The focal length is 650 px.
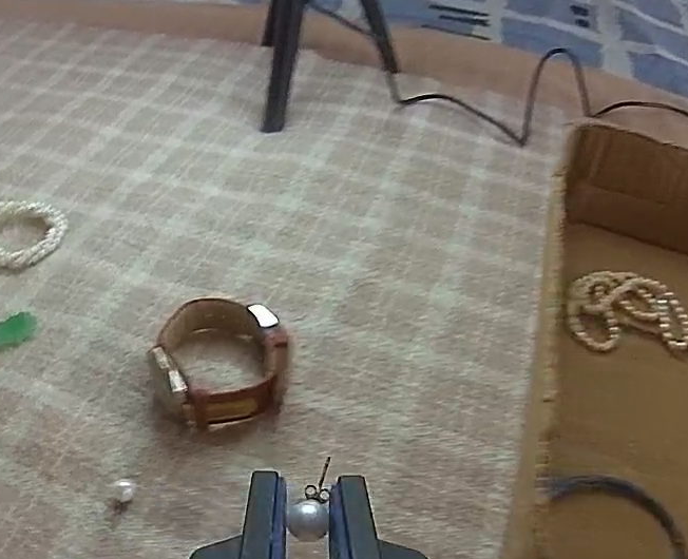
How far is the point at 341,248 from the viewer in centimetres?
33.3

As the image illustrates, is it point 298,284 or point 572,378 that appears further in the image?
point 298,284

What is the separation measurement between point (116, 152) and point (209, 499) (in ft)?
0.822

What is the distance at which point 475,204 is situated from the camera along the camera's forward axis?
1.228ft

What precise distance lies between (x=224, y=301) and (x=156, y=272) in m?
0.054

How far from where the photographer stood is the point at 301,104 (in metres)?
0.443

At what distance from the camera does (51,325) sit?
281 millimetres

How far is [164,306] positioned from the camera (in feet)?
0.969

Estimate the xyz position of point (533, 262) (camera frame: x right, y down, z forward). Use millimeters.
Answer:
(101, -10, 338)

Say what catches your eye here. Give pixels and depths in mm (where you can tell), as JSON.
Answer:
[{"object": "pearl necklace", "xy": [627, 311]}, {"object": "brown leather watch", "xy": [220, 370], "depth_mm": 270}, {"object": "dark ring", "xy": [660, 531]}, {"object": "pearl earring", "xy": [306, 520], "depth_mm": 112}]

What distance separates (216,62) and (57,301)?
27.1cm

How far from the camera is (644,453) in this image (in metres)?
0.246

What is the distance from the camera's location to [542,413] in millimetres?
192

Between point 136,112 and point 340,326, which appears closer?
point 340,326

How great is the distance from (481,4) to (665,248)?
1.556ft

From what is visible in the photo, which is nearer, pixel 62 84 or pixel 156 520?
pixel 156 520

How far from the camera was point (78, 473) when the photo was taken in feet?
0.748

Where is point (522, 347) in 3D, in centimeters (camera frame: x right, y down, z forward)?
(8.3, 3.1, 29.1)
